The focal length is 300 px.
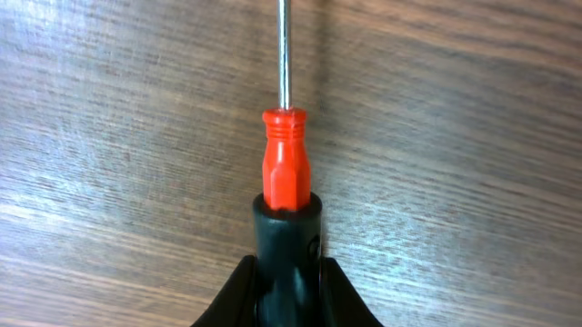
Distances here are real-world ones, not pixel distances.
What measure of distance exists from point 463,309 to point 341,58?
106mm

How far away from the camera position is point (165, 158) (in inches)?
3.38

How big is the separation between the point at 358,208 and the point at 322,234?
0.049ft

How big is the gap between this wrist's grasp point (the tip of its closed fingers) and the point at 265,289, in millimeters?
17

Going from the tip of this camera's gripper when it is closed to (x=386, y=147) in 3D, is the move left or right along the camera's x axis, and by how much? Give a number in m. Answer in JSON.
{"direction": "right", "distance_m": 0.029}

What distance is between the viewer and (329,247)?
10.0 cm

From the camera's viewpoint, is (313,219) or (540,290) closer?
(313,219)

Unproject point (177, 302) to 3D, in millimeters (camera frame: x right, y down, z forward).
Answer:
(-40, 51, 107)

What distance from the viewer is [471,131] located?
0.086 m

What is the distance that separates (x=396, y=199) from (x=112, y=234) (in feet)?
0.302

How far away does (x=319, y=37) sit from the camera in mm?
75

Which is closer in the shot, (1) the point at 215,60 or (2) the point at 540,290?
(1) the point at 215,60

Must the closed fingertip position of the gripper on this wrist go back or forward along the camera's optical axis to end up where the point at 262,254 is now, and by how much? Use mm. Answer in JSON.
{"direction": "back", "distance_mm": 18}

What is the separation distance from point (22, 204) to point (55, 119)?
32mm

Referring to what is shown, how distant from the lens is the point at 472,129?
8.6cm

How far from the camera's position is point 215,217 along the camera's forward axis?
0.308ft

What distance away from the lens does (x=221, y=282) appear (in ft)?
0.340

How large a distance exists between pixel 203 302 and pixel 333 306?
6.3 cm

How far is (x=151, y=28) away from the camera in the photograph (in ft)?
0.240

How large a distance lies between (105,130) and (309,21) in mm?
63

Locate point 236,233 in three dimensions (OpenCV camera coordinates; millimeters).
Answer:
(-17, 23, 96)

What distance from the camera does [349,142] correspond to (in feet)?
0.282

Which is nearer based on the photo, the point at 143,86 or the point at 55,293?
the point at 143,86

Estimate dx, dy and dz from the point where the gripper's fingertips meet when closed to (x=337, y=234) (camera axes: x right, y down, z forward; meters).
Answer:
(0.017, -0.011, 0.003)

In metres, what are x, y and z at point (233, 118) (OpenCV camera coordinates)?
(-0.015, -0.012, 0.082)
